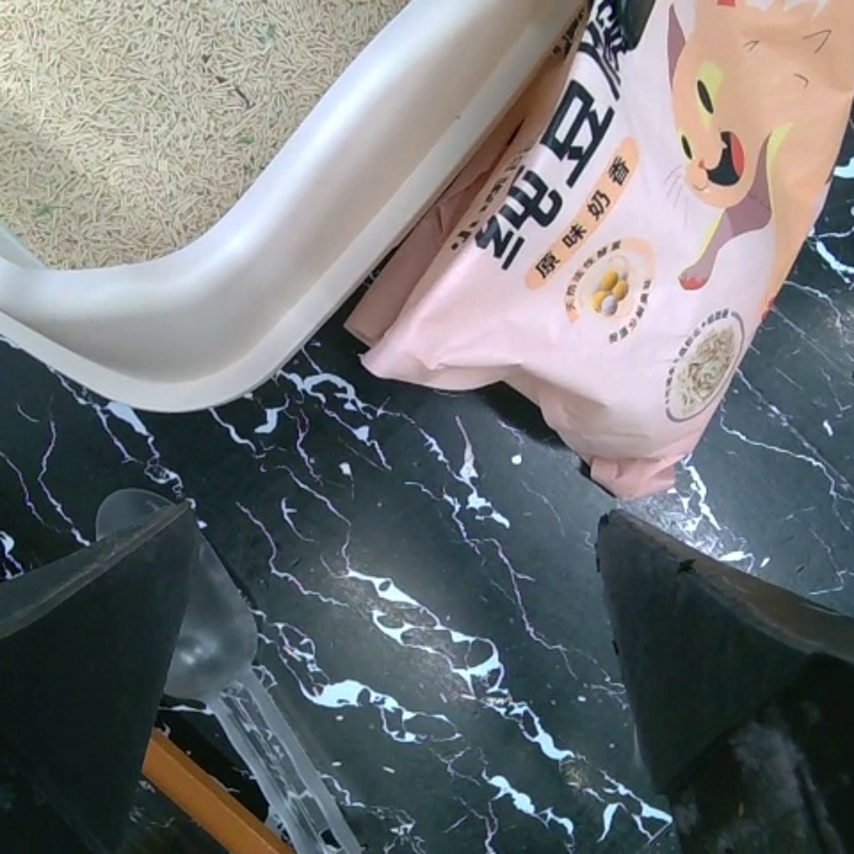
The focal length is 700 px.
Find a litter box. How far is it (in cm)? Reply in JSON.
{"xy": [182, 330], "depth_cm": 24.0}
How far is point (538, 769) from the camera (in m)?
0.372
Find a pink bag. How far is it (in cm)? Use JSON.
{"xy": [602, 262], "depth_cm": 23.7}
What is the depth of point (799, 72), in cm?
27.0
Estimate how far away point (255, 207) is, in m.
0.227
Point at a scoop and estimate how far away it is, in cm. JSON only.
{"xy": [210, 668], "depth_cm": 35.5}
